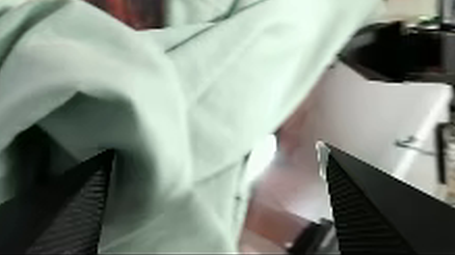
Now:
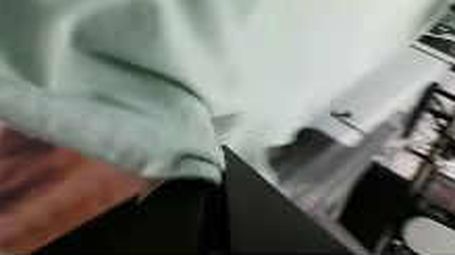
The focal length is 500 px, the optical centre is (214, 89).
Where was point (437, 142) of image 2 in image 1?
out of view
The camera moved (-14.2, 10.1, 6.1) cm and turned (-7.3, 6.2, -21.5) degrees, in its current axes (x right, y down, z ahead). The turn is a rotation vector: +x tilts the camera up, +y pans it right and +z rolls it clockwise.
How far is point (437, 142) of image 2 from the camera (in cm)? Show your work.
Same point in image 1: out of view, so can't triangulate
Estimated depth ≈ 276.9 cm
